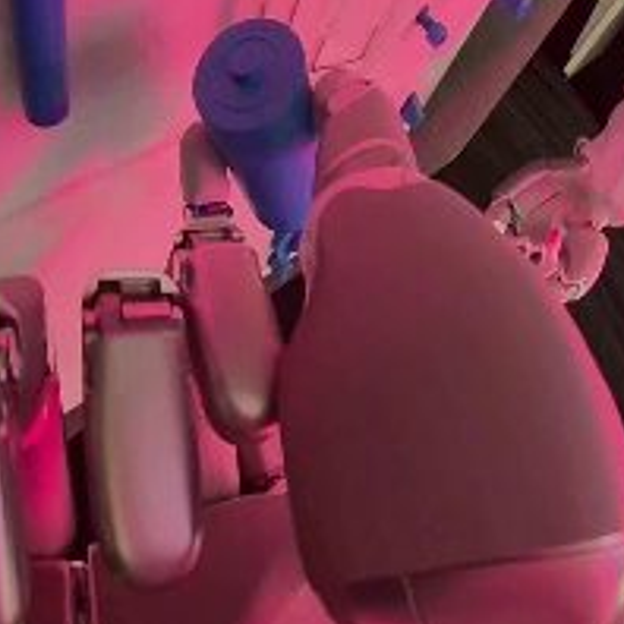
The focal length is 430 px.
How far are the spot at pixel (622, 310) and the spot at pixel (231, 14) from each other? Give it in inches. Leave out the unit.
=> 71.6
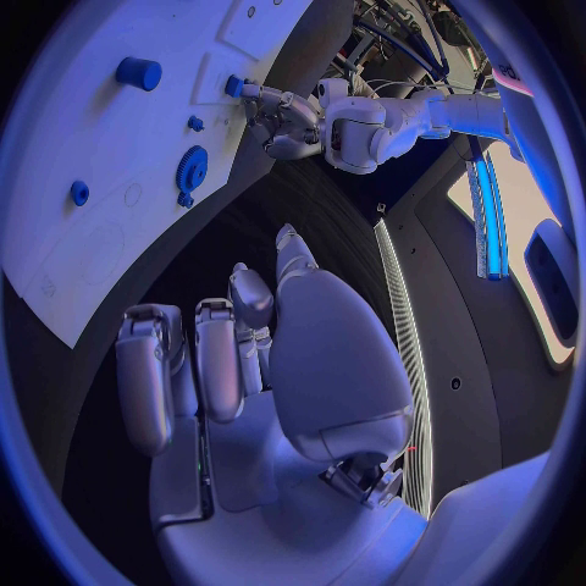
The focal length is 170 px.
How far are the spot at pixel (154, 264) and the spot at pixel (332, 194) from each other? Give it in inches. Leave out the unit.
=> 80.9
